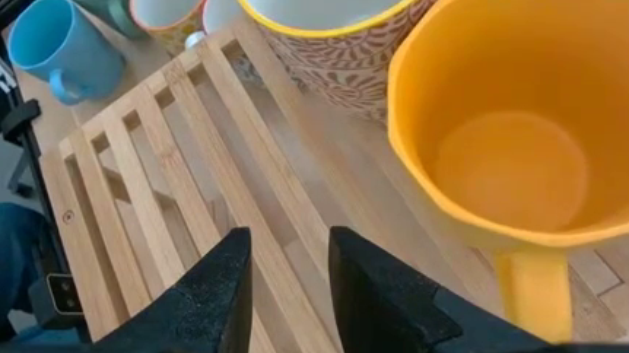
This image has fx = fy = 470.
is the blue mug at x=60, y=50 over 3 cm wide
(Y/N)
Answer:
Y.
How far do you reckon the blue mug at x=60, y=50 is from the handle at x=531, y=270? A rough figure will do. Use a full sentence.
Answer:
The handle at x=531, y=270 lies at a distance from the blue mug at x=60, y=50 of about 44 cm.
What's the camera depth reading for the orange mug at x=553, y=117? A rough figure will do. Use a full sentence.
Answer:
Seen from the camera, the orange mug at x=553, y=117 lies at a depth of 20 cm.
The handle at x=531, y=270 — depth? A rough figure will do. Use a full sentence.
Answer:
Measured from the camera, the handle at x=531, y=270 is 14 cm away.
